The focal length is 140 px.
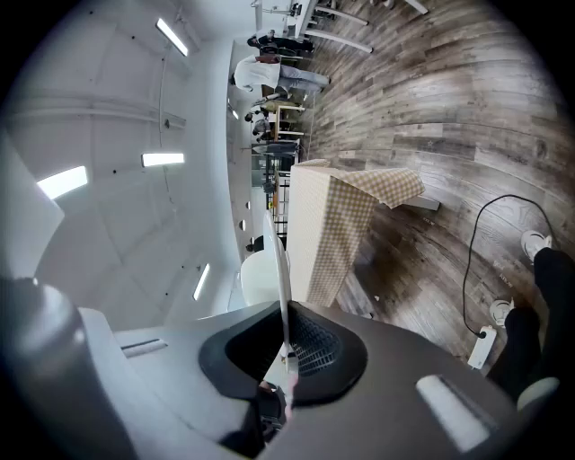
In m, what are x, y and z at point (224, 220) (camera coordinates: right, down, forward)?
(-2.073, -0.395, 4.115)

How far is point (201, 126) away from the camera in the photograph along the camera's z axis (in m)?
2.687

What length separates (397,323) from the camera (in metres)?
0.747

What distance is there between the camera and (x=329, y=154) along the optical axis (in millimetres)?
1886

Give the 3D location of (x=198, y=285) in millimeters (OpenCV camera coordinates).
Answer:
(-2255, 1311, 2892)

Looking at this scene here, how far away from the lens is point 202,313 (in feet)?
10.927

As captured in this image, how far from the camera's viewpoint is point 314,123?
2264mm

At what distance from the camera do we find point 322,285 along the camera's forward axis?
61.0 cm

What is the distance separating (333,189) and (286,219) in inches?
161.78

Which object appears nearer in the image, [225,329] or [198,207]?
[225,329]

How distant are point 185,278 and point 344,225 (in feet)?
14.893

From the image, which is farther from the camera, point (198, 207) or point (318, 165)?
point (198, 207)

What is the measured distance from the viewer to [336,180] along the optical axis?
0.385 meters

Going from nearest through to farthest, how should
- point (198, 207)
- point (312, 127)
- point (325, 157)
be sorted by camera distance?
point (325, 157)
point (312, 127)
point (198, 207)

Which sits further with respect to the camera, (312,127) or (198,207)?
(198,207)

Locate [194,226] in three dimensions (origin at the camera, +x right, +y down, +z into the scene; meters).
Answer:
(-3.118, -0.198, 3.970)

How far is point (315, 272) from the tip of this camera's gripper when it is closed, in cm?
49.4

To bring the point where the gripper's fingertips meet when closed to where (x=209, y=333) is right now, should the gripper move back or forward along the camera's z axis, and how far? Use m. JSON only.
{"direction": "back", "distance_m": 0.051}

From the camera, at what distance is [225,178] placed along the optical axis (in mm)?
3518

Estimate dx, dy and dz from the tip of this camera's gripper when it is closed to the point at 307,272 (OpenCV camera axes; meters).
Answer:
(0.100, 0.140, 0.530)

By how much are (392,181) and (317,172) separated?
0.263m

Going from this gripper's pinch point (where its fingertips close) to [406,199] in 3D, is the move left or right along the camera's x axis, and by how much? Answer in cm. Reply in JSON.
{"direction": "right", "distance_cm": 41.6}

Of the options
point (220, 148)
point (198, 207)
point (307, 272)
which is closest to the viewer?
point (307, 272)

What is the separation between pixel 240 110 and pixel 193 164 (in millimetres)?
3039

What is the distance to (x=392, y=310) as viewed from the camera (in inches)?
32.50

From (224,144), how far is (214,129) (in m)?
0.491

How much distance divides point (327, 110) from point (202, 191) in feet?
12.342
